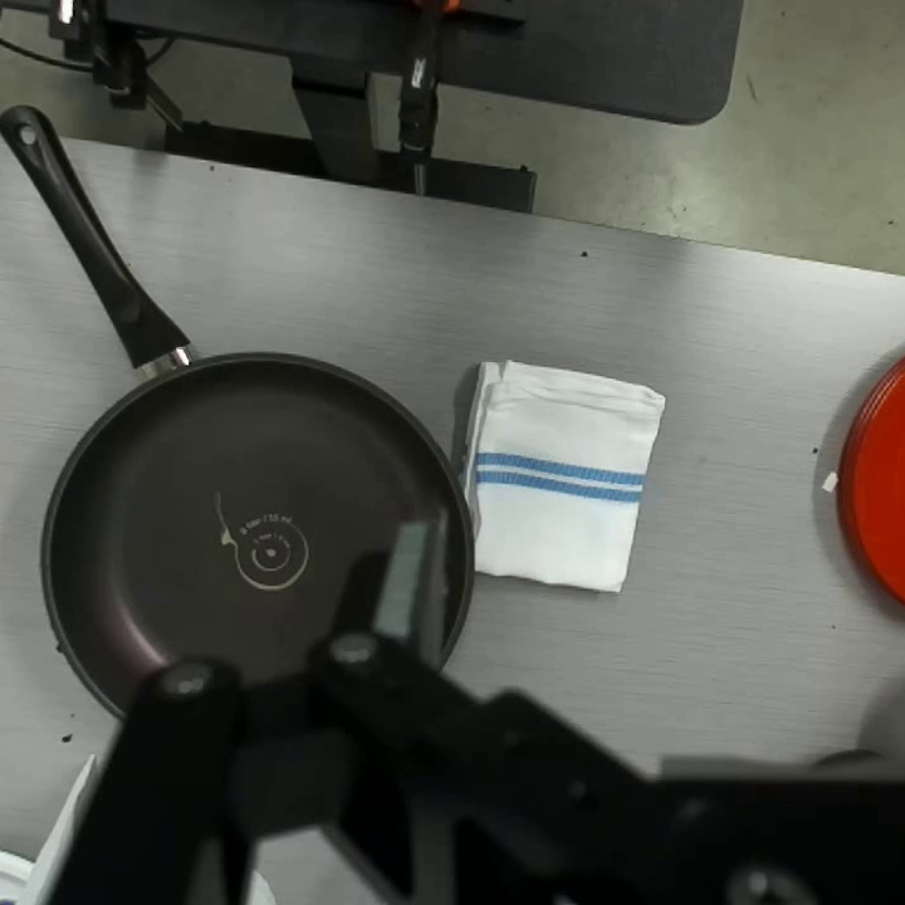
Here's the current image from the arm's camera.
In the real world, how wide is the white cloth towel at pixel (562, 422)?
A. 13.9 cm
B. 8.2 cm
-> A
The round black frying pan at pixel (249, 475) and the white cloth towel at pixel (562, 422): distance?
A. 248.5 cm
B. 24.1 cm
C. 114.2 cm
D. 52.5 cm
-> B
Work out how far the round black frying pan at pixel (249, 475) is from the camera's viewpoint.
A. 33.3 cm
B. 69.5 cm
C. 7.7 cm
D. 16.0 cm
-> B
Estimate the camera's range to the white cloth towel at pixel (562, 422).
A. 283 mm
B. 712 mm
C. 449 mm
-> B
